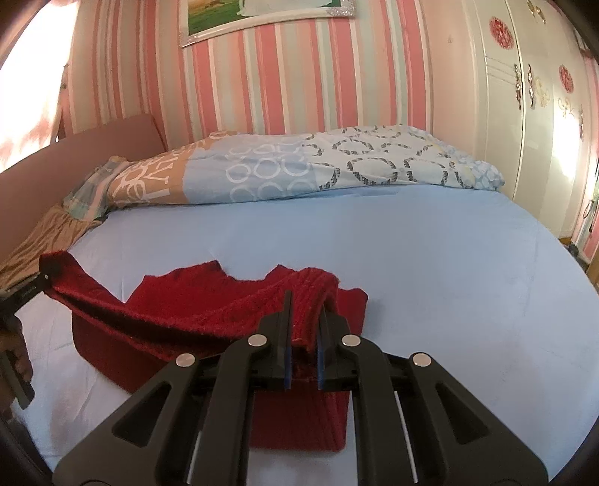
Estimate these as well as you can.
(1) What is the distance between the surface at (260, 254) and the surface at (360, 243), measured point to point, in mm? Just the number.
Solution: 220
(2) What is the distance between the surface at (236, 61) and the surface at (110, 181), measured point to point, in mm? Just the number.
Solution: 1185
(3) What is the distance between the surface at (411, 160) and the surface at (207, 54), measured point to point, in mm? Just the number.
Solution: 1642
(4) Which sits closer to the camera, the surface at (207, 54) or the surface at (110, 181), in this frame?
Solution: surface at (110, 181)
